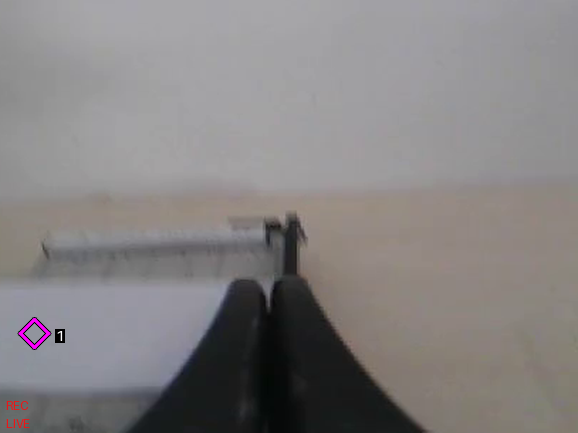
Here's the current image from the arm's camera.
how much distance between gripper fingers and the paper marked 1 The paper marked 1 lies roughly 346mm from the fingertips.
